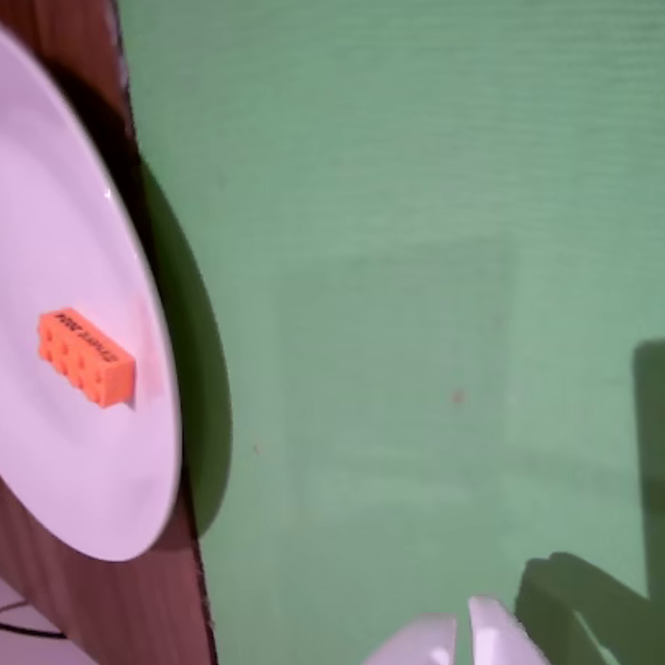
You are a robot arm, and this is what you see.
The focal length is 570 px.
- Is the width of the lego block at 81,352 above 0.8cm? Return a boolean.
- True
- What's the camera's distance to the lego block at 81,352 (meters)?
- 0.186m or so.
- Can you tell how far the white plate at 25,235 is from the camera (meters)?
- 0.210m or so.
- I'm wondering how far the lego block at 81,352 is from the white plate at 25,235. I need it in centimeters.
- It's about 6.1cm.
